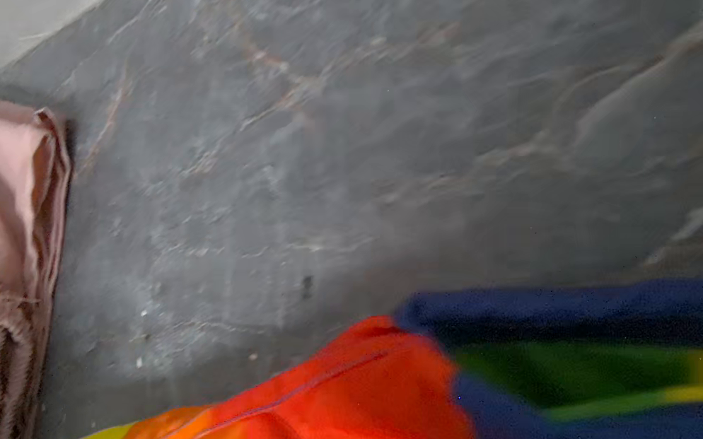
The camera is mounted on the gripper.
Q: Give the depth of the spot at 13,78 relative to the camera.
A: The depth of the spot at 13,78 is 41.6 centimetres.
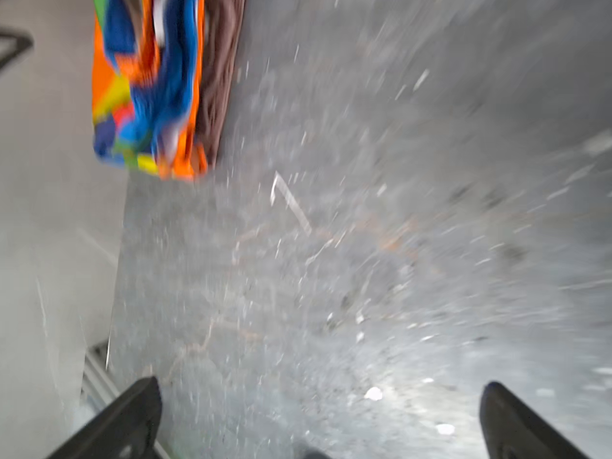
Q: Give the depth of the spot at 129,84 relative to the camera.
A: The depth of the spot at 129,84 is 34.3 centimetres.
